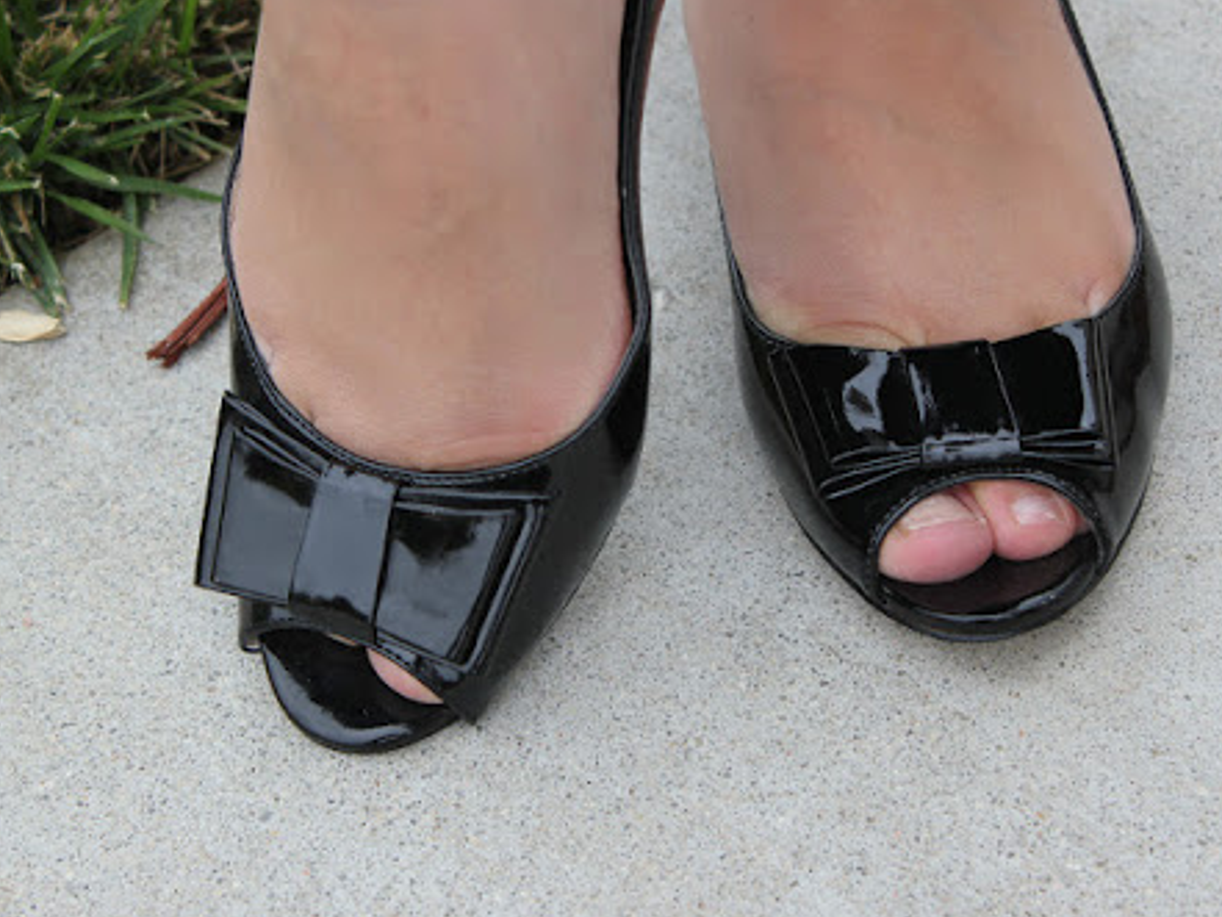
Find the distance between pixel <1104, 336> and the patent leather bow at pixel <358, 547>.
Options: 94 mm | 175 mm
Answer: 175 mm
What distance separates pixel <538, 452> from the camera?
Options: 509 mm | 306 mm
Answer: 509 mm
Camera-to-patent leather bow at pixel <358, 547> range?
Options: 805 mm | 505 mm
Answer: 505 mm
